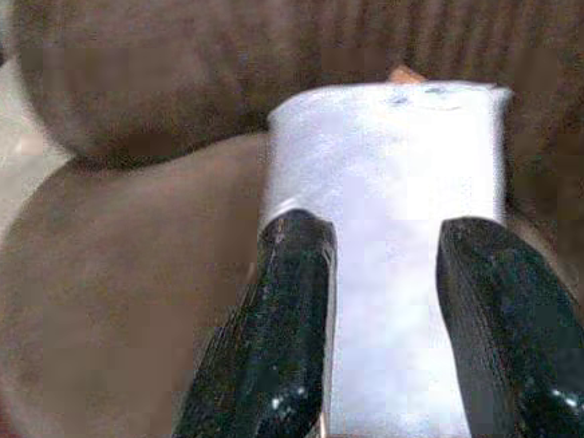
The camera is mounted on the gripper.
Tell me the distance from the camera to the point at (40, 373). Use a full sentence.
The point at (40, 373) appears at a camera distance of 48.3 centimeters.

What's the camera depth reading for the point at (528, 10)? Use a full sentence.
Looking through the camera, the point at (528, 10) is about 50.4 centimeters away.

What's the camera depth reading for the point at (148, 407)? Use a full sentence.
As far as I can tell, the point at (148, 407) is 44.8 centimeters from the camera.

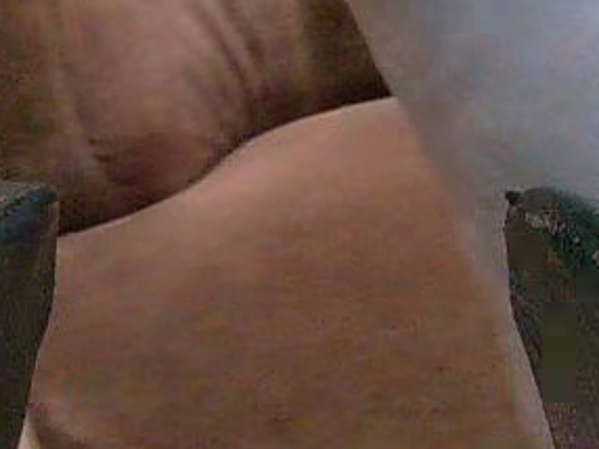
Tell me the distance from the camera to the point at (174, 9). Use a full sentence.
The point at (174, 9) appears at a camera distance of 65.5 centimeters.

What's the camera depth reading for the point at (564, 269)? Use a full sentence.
Looking through the camera, the point at (564, 269) is about 9.4 centimeters away.

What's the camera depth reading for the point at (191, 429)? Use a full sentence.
As far as I can tell, the point at (191, 429) is 43.7 centimeters from the camera.

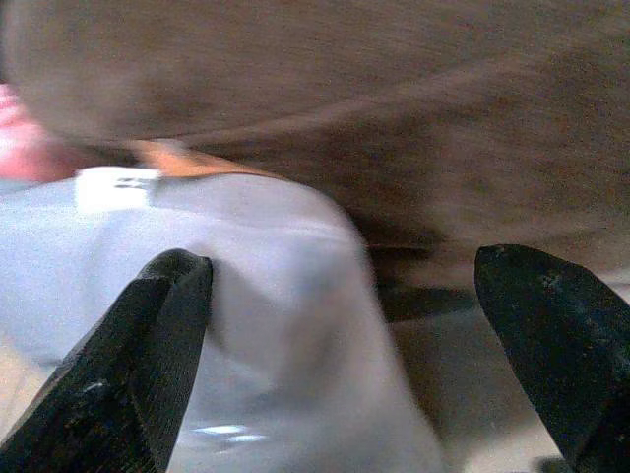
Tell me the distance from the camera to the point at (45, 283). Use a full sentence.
The point at (45, 283) appears at a camera distance of 12.7 centimeters.

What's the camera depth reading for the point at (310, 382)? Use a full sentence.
Looking through the camera, the point at (310, 382) is about 11.5 centimeters away.

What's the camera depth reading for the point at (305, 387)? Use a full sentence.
As far as I can tell, the point at (305, 387) is 11.5 centimeters from the camera.

